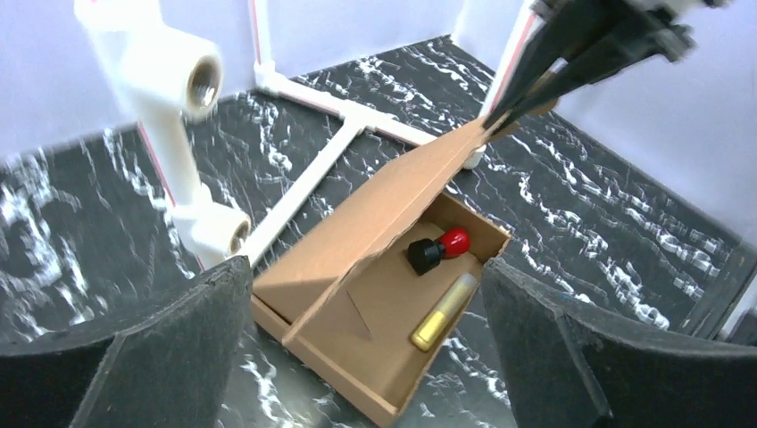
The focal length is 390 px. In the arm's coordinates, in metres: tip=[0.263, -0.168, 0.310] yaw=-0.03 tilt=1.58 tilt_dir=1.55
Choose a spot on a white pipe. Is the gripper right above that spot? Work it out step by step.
White pipe: at (261, 240)
Spot straight below the gripper: below the image
Error right in the image ~ -0.101 m
Error up in the image ~ 0.195 m
Image right, in the arm's axes = (cos(yaw), sin(yaw)) = (cos(-0.03), sin(-0.03)) = (1.000, -0.030)
Image up, in the arm's axes = (-sin(yaw), cos(yaw)) = (0.030, 1.000)
Move = error right * image right + error up * image up = -0.101 * (1.000, -0.030) + 0.195 * (0.030, 1.000) = (-0.095, 0.198) m
Target = tip + move = (0.263, -0.168) + (-0.095, 0.198) = (0.168, 0.030) m
Length of the move = sqrt((-0.095)**2 + 0.198**2) = 0.220 m
Lined up (within 0.02 m)? 0.220 >= 0.02, so no
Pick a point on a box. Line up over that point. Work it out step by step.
Box: at (348, 314)
Spot straight below the gripper: below the image
Error right in the image ~ 0.009 m
Error up in the image ~ 0.118 m
Image right, in the arm's axes = (cos(yaw), sin(yaw)) = (cos(-0.03), sin(-0.03)) = (1.000, -0.030)
Image up, in the arm's axes = (-sin(yaw), cos(yaw)) = (0.030, 1.000)
Move = error right * image right + error up * image up = 0.009 * (1.000, -0.030) + 0.118 * (0.030, 1.000) = (0.013, 0.118) m
Target = tip + move = (0.263, -0.168) + (0.013, 0.118) = (0.276, -0.050) m
Length of the move = sqrt(0.013**2 + 0.118**2) = 0.119 m
Already lined up (within 0.02 m)? 0.119 >= 0.02, so no
